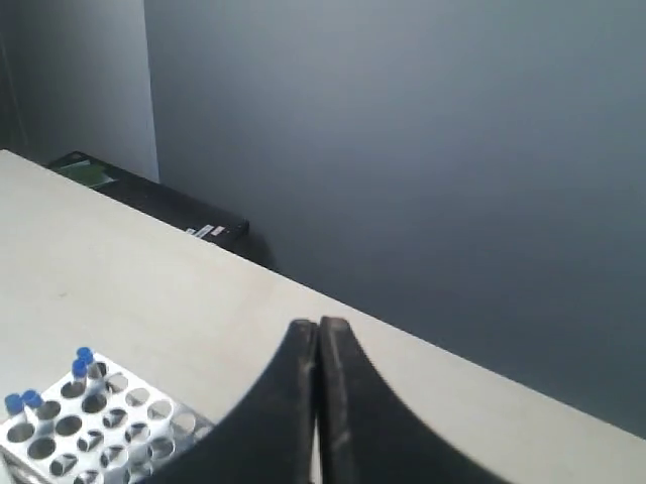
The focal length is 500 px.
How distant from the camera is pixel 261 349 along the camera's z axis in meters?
0.630

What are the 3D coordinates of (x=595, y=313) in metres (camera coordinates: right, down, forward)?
(0.449, 0.151, 0.825)

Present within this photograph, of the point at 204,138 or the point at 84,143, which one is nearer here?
the point at 204,138

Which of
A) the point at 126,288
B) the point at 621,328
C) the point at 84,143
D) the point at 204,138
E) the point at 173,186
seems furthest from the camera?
the point at 84,143

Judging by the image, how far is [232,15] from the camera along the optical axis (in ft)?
3.075

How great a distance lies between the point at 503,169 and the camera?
0.794 m

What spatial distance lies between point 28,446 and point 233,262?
1.256 feet

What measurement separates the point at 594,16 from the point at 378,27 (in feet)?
0.998

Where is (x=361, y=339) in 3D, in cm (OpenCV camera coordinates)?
(5.4, 15.7, 66.2)

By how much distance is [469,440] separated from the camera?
0.558 m

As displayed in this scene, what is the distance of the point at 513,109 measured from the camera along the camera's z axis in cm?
74.3

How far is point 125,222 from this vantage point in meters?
0.816

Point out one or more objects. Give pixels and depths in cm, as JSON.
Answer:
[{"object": "dark box", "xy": [152, 202], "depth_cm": 122.4}, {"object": "rack", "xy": [92, 429], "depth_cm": 43.6}, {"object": "blue-capped tubes", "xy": [82, 366], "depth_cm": 45.8}]

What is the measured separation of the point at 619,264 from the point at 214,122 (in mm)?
812

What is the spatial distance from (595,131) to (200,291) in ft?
1.956

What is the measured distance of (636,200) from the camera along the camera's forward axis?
2.340 ft

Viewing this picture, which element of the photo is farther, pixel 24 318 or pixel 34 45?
pixel 34 45

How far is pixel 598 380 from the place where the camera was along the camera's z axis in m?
0.876
